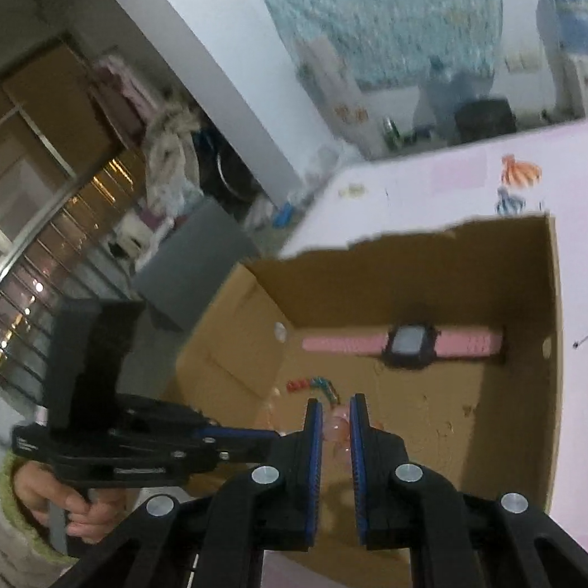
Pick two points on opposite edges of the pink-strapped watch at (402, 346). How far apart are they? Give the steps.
Physical size ≈ 3.9 cm
Edges: (402, 325), (402, 368)
Size in pixels = 368 − 325 = 43 px
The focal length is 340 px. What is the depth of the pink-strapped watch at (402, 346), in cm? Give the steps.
Distance from the camera = focal length × physical size ÷ size in pixels = 340 × 3.9 ÷ 43 = 30.8 cm
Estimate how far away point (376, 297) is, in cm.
30.1
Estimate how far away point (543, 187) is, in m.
0.336
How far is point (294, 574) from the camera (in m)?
0.218
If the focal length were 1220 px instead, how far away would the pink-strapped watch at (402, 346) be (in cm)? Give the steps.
Distance from the camera = focal length × physical size ÷ size in pixels = 1220 × 3.9 ÷ 43 = 110.7 cm
